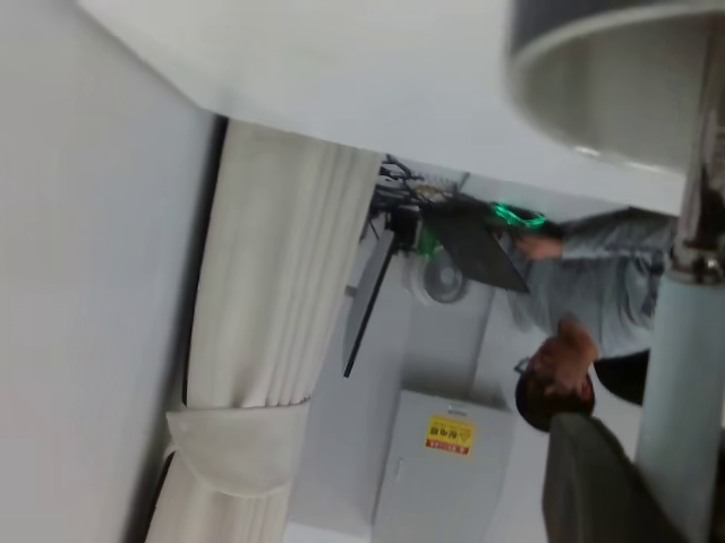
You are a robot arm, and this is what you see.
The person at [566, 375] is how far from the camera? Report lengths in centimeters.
175.9 centimeters

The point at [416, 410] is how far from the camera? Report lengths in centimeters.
340.8 centimeters

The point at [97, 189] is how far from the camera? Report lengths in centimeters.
54.2 centimeters

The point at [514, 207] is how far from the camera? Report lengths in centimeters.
162.9 centimeters

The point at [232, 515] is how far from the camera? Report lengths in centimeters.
83.9 centimeters

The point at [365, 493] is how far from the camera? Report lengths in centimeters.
349.3 centimeters

